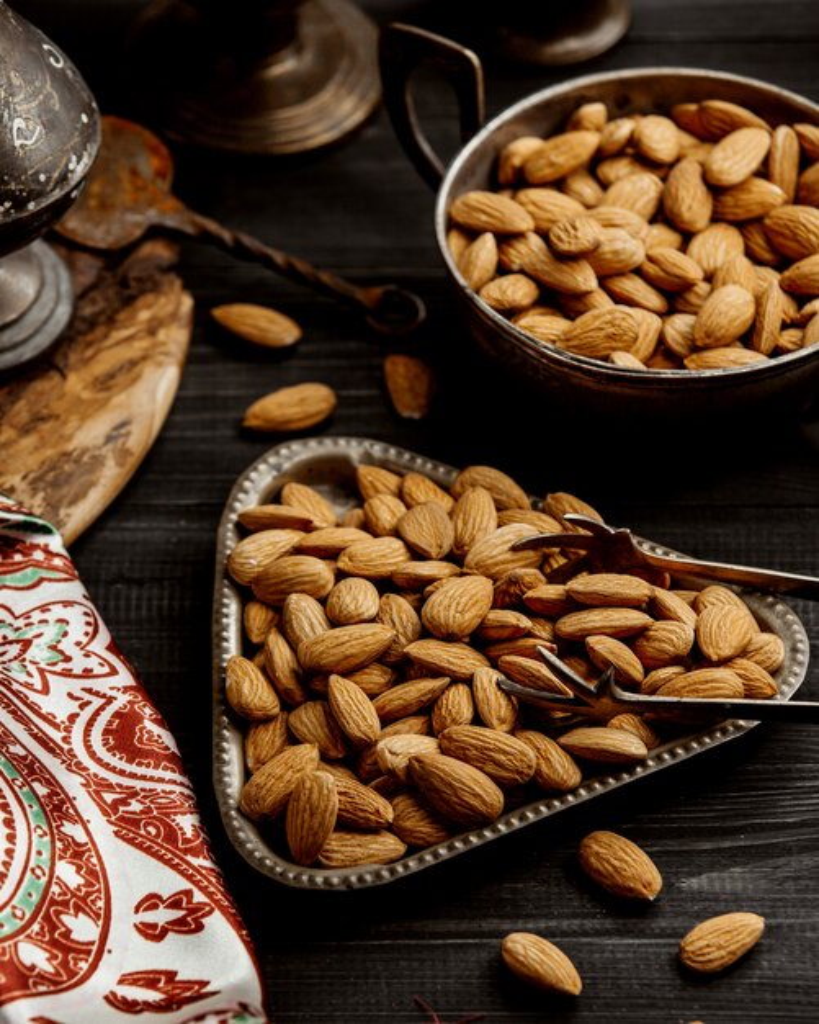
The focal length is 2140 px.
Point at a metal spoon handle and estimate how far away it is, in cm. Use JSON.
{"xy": [366, 300], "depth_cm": 61.4}
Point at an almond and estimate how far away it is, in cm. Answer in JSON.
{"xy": [545, 267], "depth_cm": 56.3}
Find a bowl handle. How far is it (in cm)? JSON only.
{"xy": [399, 94], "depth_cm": 60.2}
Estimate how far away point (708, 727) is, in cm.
50.4
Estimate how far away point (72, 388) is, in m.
0.599
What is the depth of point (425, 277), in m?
0.633
